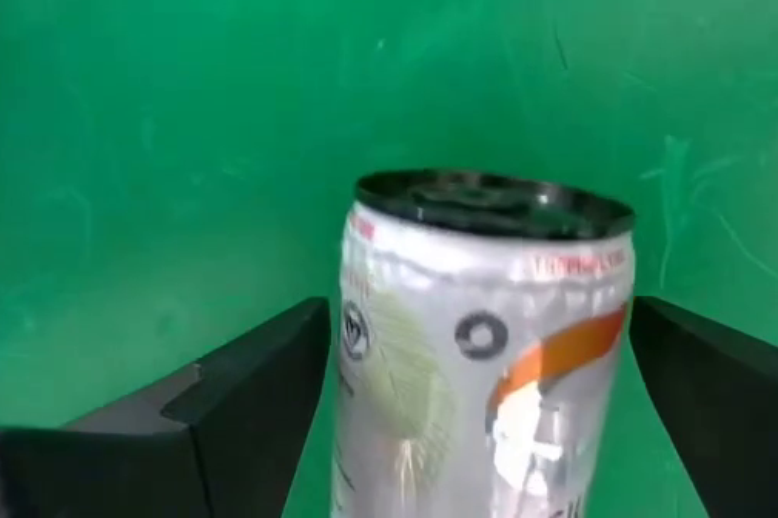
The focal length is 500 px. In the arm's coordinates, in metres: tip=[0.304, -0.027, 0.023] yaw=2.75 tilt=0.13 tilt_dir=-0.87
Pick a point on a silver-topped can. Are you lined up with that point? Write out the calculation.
Silver-topped can: pixel (487, 256)
Spot straight below the gripper: (496, 326)
Gap right in the picture ≈ -0.002 m
Gap up in the picture ≈ 0.024 m
Picture right, in the arm's axes = (cos(yaw), sin(yaw)) = (cos(2.75), sin(2.75)) = (-0.924, 0.382)
Picture up, in the arm's axes = (-sin(yaw), cos(yaw)) = (-0.382, -0.924)
Move = gap right · picture right + gap up · picture up = -0.002 · (-0.924, 0.382) + 0.024 · (-0.382, -0.924) = (-0.007, -0.023) m
Goal = tip + move = (0.304, -0.027) + (-0.007, -0.023) = (0.297, -0.050) m
Distance to move = √((-0.007)² + (-0.023)²) = 0.024 m
Lined up (within 0.02 m)? 0.024 ≥ 0.02, so no
